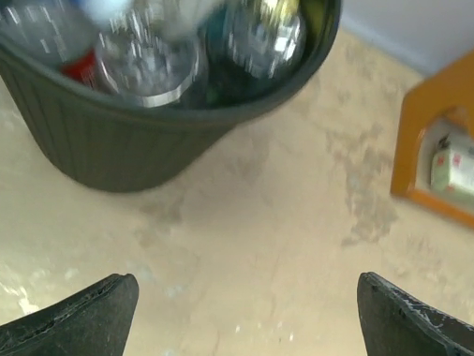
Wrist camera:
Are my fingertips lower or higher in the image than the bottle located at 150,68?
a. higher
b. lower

b

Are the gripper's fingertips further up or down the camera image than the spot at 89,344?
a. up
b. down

a

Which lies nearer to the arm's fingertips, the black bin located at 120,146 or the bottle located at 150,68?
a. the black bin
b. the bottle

b

